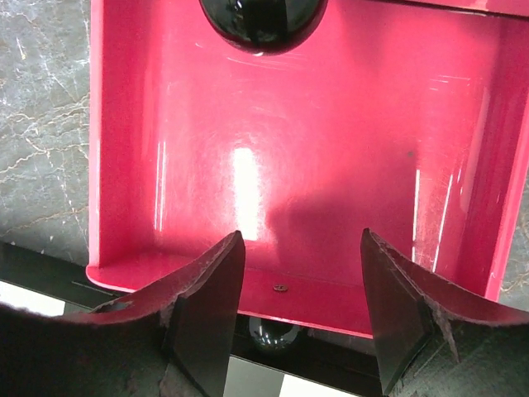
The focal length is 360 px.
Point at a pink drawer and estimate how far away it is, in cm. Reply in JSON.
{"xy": [321, 123], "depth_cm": 16.5}
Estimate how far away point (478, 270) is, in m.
0.142
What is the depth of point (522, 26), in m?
0.128
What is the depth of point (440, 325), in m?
0.063
